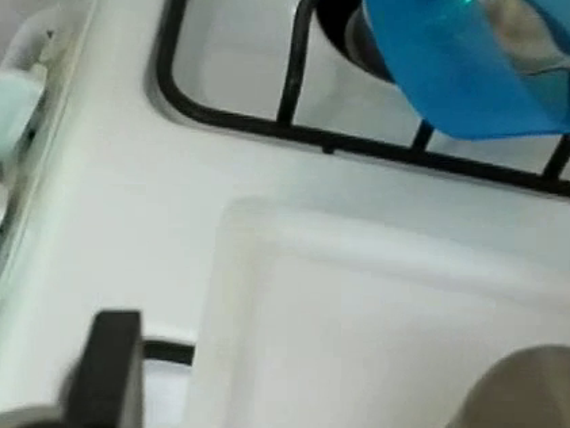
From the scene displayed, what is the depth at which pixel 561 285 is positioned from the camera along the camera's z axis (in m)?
0.344

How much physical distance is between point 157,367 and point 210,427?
2.43 inches

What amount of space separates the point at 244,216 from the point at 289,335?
4.6cm

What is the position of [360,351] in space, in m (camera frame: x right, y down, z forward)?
(0.024, 0.044, 0.317)

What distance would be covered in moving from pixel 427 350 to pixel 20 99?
0.749 ft

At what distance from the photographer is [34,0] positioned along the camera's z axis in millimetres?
773

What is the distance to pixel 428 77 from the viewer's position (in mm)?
365

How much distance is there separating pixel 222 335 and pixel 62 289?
2.97 inches

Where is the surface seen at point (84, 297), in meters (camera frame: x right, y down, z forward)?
(-0.072, 0.030, 0.353)

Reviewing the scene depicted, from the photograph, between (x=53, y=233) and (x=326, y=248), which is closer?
(x=326, y=248)

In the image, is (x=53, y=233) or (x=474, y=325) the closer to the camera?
(x=474, y=325)

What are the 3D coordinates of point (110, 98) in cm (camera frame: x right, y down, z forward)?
(-7.3, -4.8, 40.9)

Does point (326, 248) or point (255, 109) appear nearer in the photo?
point (326, 248)

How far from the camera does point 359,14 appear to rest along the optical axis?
0.481m

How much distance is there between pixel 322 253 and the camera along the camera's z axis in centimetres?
33.5

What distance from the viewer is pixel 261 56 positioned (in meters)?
0.448

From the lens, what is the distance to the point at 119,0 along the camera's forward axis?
446 mm

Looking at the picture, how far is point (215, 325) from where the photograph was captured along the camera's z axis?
312 mm

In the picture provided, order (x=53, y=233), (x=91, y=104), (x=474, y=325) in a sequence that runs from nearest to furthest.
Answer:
(x=474, y=325)
(x=53, y=233)
(x=91, y=104)

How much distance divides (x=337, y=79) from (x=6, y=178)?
0.159 metres

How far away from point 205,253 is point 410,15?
0.114 m

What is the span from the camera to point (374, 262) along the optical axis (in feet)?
1.104

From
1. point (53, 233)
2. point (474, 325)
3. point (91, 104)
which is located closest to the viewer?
point (474, 325)
